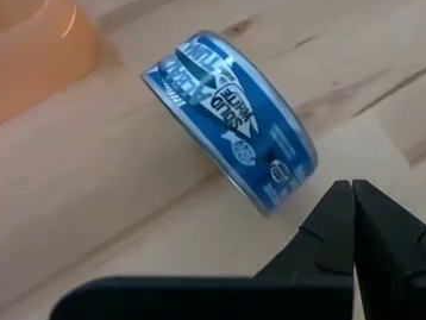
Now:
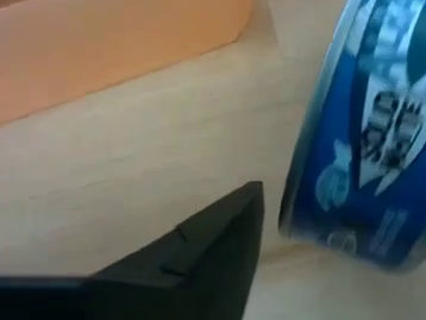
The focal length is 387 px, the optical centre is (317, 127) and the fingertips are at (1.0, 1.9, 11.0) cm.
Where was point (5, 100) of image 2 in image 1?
out of view
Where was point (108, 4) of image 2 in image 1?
out of view
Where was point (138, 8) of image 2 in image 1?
[7, 64]
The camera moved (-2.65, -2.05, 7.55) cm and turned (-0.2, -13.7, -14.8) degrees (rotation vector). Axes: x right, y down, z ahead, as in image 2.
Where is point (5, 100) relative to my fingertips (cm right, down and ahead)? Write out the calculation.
Same point in image 1: out of view, so can't triangulate
Estimated depth: about 14.8 cm
Right of the camera: about -12.1 cm
Down from the camera: about -1.0 cm
From the fingertips = (right, down, depth) - fingertips = (-12.1, -1.0, 14.8) - (1.0, 1.9, 11.0) = (-13.1, -2.9, 3.8) cm
Would closing now pinch that exact spot? no
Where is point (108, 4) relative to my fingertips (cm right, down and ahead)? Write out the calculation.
Same point in image 1: out of view, so can't triangulate
Estimated depth: about 11.0 cm
Right of the camera = (x - centre x) * depth / focal length = (108 - 317) * 11.0 / 387 = -5.9 cm
Down from the camera = (y - centre y) * depth / focal length = (4 - 127) * 11.0 / 387 = -3.5 cm
From the fingertips = (right, down, depth) - fingertips = (-5.9, -3.5, 11.0) - (1.0, 1.9, 11.0) = (-6.9, -5.4, 0.0) cm
Would closing now pinch that exact spot? no
